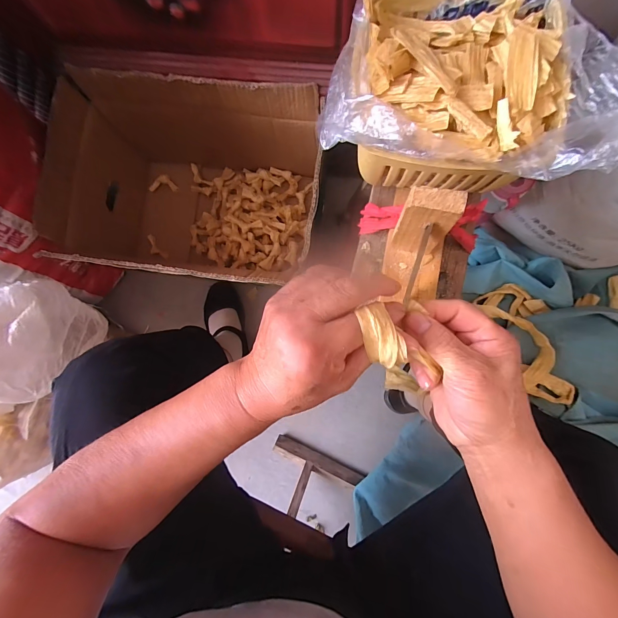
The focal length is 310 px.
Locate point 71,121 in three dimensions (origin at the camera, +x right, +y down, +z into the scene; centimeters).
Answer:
(-41.0, -32.4, 53.7)

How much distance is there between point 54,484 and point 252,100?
1.807 feet

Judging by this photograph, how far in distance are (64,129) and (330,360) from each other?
2.106 ft

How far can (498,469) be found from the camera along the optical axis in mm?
218

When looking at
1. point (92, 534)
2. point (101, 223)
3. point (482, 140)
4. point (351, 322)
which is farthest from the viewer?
point (101, 223)

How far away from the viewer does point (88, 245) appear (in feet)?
2.014

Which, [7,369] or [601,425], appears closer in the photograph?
[7,369]

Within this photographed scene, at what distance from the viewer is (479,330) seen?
224mm

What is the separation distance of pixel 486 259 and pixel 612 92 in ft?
1.363

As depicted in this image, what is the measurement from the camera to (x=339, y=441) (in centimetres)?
69.3

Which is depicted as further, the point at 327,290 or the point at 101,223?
the point at 101,223

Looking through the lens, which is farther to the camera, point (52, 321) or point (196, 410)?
point (52, 321)

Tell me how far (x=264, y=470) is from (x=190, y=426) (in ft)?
1.827

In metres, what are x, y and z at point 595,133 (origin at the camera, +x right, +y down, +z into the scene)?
(0.212, -0.130, 0.230)

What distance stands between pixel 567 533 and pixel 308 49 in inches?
22.79

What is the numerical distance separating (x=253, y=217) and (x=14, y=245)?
1.289 ft

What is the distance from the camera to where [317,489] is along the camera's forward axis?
680 mm

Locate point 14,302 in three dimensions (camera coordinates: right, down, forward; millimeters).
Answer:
(-390, -8, 412)

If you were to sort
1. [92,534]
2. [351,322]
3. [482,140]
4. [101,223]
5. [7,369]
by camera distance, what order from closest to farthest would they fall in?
1. [351,322]
2. [92,534]
3. [482,140]
4. [7,369]
5. [101,223]

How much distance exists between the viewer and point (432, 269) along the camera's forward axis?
0.337 meters

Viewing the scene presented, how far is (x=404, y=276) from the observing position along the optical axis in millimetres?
338

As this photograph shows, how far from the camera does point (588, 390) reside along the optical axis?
583 millimetres

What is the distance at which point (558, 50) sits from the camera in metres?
0.258
